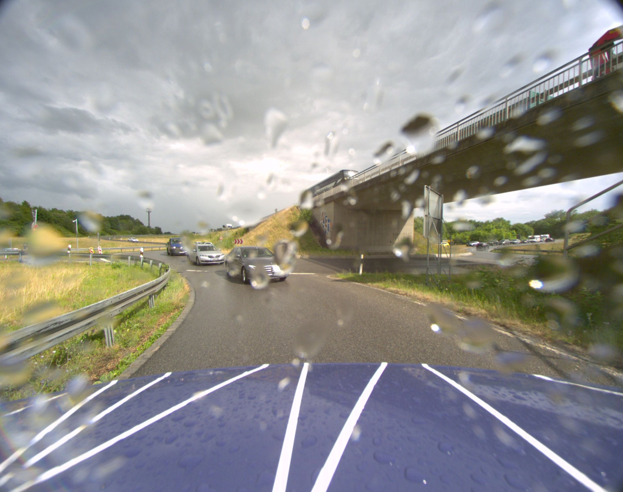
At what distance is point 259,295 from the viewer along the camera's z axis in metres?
7.60

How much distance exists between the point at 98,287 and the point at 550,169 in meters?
21.8

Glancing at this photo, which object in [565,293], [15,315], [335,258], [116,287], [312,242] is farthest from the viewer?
[312,242]

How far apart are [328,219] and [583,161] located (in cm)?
1954

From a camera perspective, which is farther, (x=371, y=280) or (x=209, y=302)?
(x=371, y=280)

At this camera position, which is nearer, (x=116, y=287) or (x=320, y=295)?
(x=320, y=295)

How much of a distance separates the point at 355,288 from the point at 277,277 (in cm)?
305

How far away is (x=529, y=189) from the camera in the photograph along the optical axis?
17.1 metres

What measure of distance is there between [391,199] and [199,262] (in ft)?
51.5

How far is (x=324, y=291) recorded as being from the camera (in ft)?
26.6

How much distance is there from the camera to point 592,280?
15.1 ft

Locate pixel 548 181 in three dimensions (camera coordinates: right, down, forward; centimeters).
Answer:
(1471, -399, 1463)

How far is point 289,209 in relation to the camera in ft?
112

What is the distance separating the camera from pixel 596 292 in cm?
454

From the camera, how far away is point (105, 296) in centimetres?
786

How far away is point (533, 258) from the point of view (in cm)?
771

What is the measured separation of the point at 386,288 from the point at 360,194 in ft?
47.4

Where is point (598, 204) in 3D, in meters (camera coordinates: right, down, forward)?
(5.62, -0.81, 4.63)

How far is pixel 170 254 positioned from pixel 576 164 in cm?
3274

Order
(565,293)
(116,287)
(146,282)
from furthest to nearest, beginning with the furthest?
(146,282) → (116,287) → (565,293)

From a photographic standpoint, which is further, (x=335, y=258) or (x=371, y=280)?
(x=335, y=258)

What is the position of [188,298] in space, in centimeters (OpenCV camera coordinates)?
(-394, 168, 726)

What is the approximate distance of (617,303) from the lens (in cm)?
424
